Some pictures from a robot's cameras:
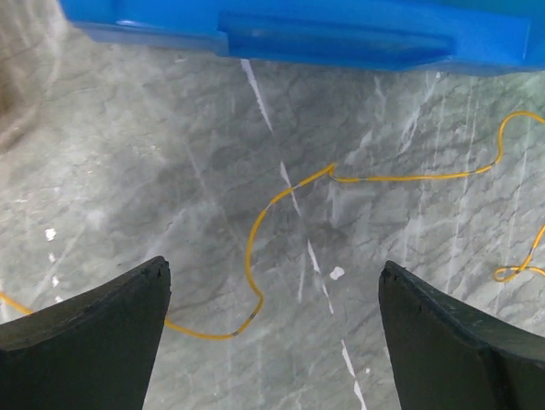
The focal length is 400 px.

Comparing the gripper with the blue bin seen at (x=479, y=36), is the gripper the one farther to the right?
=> no
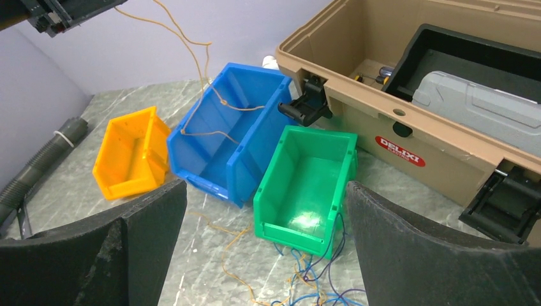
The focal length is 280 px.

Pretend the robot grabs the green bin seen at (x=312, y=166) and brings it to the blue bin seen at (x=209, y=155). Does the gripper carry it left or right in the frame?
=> left
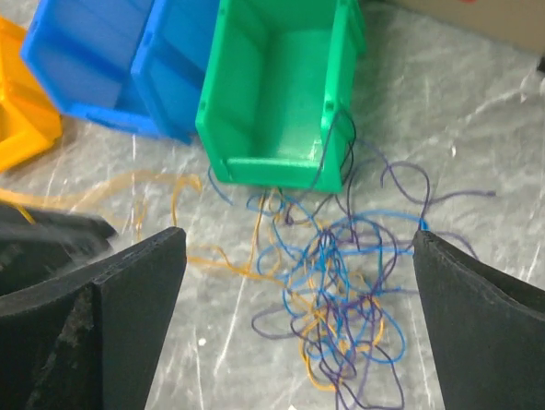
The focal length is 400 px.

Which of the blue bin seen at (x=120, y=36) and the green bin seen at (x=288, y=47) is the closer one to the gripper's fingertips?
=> the green bin
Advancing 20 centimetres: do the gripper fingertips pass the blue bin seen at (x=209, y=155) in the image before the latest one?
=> no
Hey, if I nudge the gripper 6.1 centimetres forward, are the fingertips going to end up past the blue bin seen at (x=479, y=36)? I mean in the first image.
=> yes
